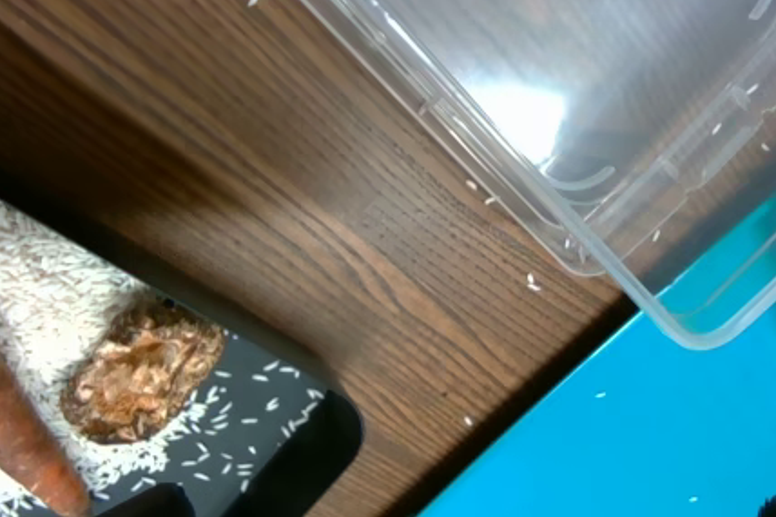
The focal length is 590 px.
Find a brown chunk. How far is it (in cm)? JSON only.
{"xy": [155, 358], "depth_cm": 21.8}
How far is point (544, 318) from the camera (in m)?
0.30
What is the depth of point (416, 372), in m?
0.29
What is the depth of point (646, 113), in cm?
26.9
